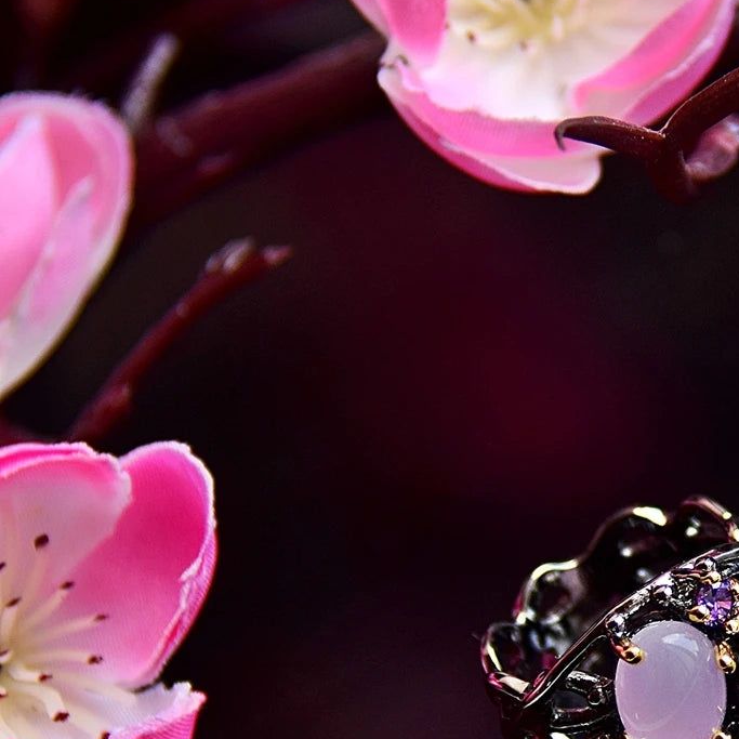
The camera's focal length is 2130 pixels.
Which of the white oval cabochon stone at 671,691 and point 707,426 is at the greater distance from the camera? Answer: Point 707,426.
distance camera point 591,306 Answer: 16.9 cm.
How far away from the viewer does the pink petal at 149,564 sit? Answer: 13.7 cm.
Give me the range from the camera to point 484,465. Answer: 16.1 cm.
